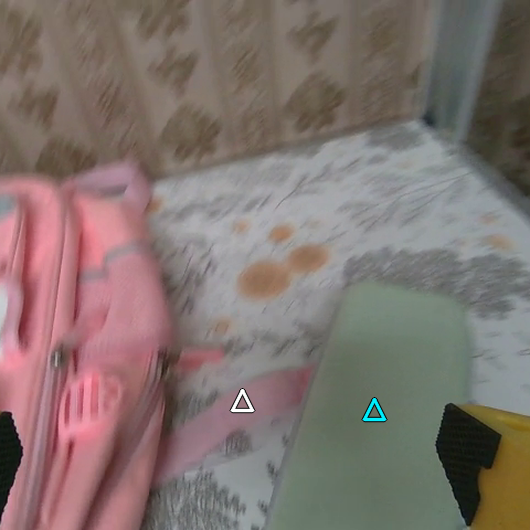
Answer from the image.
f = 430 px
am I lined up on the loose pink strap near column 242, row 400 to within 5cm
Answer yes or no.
No
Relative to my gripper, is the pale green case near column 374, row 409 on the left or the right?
right
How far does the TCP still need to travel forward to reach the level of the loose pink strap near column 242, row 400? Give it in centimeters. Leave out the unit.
14
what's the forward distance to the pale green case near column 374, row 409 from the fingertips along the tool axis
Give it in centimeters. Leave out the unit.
9
